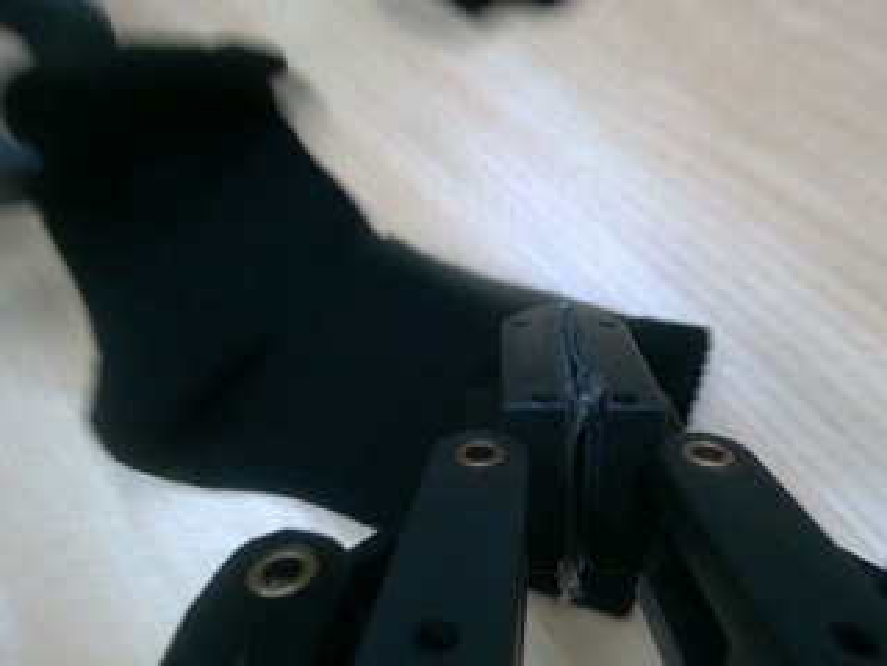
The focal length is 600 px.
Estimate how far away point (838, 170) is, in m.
0.183
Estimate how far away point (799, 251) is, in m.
0.171
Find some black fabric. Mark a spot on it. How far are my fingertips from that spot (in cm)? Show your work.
Where the fingertips would meet: at (545, 367), depth ≈ 11.2 cm
Black fabric: at (300, 342), depth ≈ 16.3 cm
Ahead = object depth - fingertip depth = 16.3 - 11.2 = 5.1 cm
Right of the fingertips ≈ -6.2 cm
Down from the fingertips ≈ -0.4 cm
Total distance = sqrt(ahead^2 + right^2 + down^2) = sqrt(5.1^2 + (-6.2)^2 + (-0.4)^2) = 8.0 cm
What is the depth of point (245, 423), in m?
0.151
